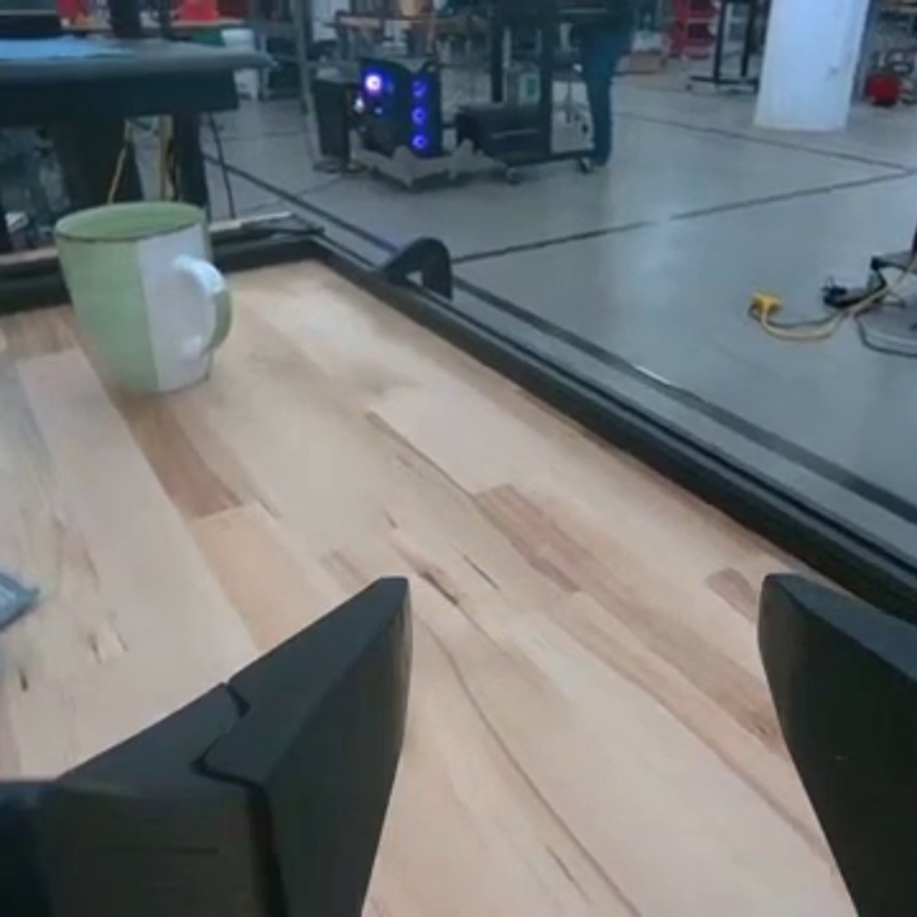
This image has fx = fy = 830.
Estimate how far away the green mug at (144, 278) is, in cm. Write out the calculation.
Physical size ≈ 12.0 cm
Opposite edges: (123, 204), (176, 388)
Size in pixels = √((176 − 123)² + (388 − 204)²) = 191 px
Depth = focal length × physical size / size in pixels = 830 × 12.0 / 191 = 52.1 cm
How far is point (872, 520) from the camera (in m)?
1.909
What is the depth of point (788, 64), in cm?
573.4
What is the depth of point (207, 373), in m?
0.555
